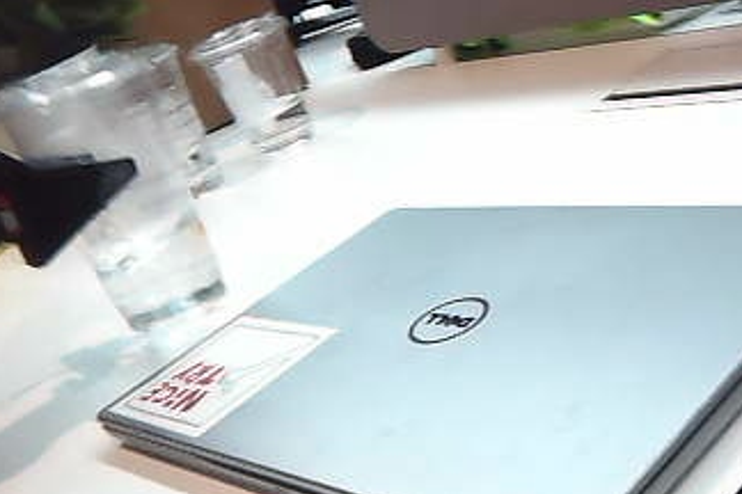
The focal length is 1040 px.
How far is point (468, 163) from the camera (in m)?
0.748
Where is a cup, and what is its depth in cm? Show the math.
Location: (248, 58)
Opposite edges: (225, 98), (300, 70)
Apparent span = √((300 − 225)² + (98 − 70)²) = 80 px
Actual span ≈ 7.4 cm
Distance = focal length × actual span ÷ apparent span = 1040 × 7.4 ÷ 80 = 96.2 cm
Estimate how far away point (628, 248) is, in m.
0.488
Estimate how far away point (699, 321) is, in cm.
40.8
